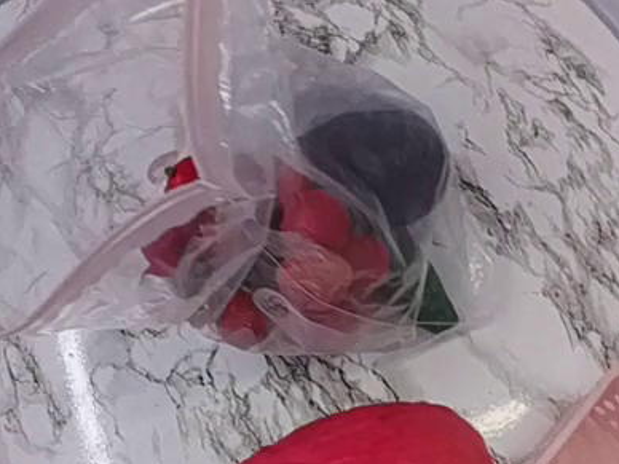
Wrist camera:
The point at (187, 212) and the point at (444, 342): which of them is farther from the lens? the point at (444, 342)
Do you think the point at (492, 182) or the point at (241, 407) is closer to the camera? the point at (241, 407)
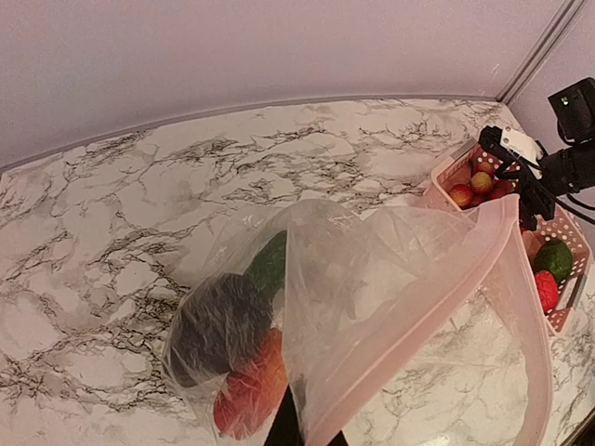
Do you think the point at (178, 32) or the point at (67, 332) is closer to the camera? the point at (67, 332)
